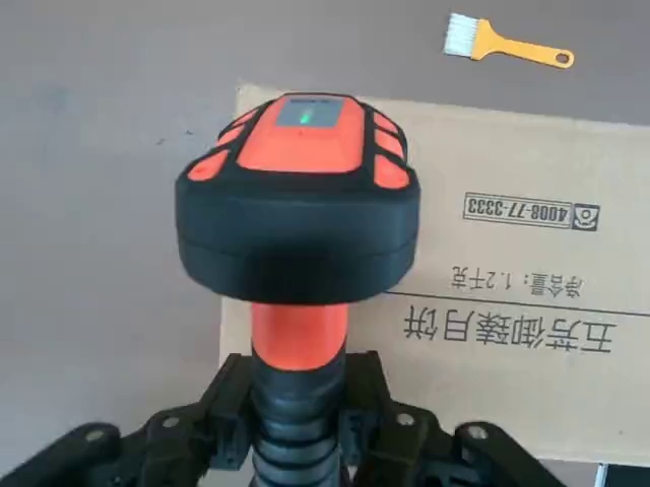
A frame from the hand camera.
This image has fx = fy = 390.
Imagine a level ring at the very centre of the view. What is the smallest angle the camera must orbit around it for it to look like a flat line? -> 86 deg.
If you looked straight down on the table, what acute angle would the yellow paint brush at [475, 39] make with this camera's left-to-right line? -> 10 deg.
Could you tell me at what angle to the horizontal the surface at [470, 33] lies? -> 1 deg.
